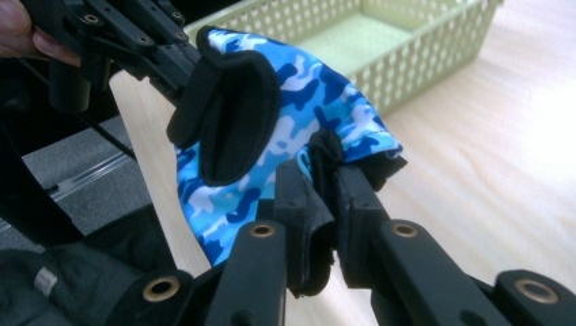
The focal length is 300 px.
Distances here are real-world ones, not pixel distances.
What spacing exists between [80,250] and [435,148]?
43.3 centimetres

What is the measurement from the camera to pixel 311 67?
0.093 metres

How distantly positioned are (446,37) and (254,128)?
257mm

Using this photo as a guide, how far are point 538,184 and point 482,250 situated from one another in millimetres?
78

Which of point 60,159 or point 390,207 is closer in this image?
point 390,207

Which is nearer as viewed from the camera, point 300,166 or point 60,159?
point 300,166

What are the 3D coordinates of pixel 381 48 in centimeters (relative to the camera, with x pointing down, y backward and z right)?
(-15.0, -38.5, 12.2)

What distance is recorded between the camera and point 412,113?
11.90 inches

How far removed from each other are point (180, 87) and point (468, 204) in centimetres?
22.4

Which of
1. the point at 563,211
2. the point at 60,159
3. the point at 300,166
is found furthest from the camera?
the point at 60,159

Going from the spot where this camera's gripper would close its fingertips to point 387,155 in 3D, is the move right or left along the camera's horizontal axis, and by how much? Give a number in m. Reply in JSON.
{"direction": "right", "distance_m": 0.021}

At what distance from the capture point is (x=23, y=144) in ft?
4.103

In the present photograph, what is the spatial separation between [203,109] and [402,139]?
210mm

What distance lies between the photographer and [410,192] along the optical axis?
0.247 metres

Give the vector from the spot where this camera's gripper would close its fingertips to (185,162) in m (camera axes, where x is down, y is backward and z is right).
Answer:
(-0.007, -0.035, -0.060)

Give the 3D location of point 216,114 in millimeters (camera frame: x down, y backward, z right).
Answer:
(-22, -134, -32)

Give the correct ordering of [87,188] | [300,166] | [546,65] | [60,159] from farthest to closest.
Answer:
[60,159], [87,188], [546,65], [300,166]

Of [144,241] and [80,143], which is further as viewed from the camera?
[80,143]

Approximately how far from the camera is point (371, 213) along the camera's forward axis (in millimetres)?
69

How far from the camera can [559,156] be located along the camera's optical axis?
242mm

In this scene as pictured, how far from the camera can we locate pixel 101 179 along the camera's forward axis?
124.1 centimetres

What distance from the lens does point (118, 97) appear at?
430 mm

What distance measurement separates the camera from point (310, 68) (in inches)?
3.65

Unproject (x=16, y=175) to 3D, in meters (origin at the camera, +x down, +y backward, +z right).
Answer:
(0.018, -0.406, -0.375)

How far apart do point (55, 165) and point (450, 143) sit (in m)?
1.640

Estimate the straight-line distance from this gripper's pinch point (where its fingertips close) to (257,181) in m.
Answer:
0.028

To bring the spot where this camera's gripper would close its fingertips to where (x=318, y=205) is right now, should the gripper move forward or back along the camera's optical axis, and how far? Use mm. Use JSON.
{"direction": "back", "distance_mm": 31}
